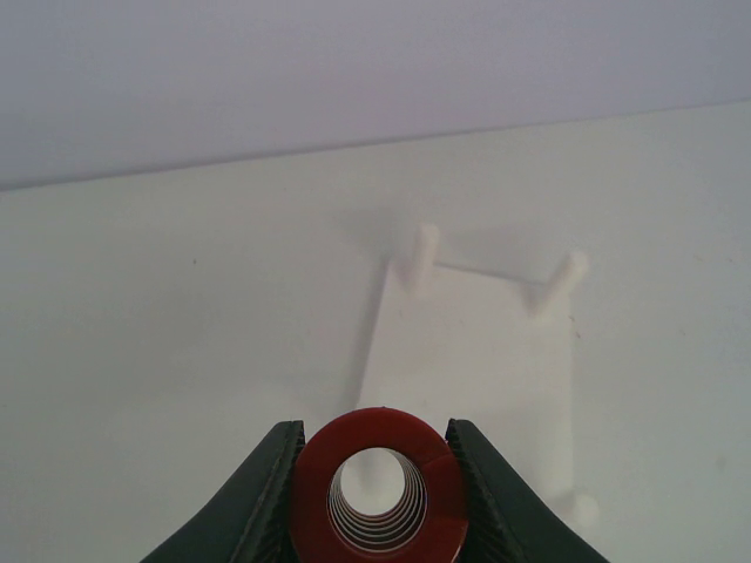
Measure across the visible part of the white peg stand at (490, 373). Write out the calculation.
Actual size ≈ 12.1 cm
Edges: (370, 351), (571, 388)
Size in pixels = √((571 − 370)² + (388 − 351)²) = 204 px
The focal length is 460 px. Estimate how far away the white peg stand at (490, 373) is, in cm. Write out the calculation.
Depth = focal length × actual size ÷ size in pixels = 460 × 12.1 ÷ 204 = 27.3 cm
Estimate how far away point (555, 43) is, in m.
0.334
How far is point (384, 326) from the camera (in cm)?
28.0
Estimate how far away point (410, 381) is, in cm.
26.3
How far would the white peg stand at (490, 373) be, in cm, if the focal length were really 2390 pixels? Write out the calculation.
Depth = focal length × actual size ÷ size in pixels = 2390 × 12.1 ÷ 204 = 141.8 cm
